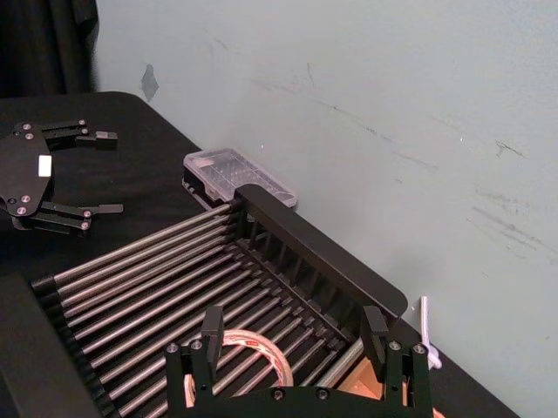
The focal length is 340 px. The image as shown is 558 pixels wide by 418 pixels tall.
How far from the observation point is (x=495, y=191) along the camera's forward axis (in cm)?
29.5

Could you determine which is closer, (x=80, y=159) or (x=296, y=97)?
(x=296, y=97)

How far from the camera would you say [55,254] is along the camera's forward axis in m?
0.38

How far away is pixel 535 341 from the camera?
1.010 feet

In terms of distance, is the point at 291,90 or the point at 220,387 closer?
the point at 220,387

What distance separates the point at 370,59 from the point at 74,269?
330 mm

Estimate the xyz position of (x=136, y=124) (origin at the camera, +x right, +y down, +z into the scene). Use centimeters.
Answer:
(-27.6, -17.1, 65.1)

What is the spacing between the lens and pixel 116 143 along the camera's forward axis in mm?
320

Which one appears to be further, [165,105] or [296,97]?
[165,105]

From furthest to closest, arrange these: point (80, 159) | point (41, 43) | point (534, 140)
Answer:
point (41, 43)
point (80, 159)
point (534, 140)

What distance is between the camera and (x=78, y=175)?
496 mm

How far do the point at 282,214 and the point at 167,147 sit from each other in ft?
1.10

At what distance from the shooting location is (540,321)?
0.30 metres

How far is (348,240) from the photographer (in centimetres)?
43.5

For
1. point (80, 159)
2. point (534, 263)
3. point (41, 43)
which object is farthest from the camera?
point (41, 43)

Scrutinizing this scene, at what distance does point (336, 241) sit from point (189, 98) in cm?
37.6

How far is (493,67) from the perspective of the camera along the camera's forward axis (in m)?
0.27

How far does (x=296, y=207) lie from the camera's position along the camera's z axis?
1.599 ft

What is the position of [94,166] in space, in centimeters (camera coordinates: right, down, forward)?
(-28.5, -7.3, 52.1)

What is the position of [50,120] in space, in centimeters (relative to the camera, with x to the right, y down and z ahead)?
(-41.1, -16.7, 60.5)

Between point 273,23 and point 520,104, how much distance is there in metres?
0.29

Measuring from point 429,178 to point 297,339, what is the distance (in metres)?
0.20

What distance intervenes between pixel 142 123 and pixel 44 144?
410mm
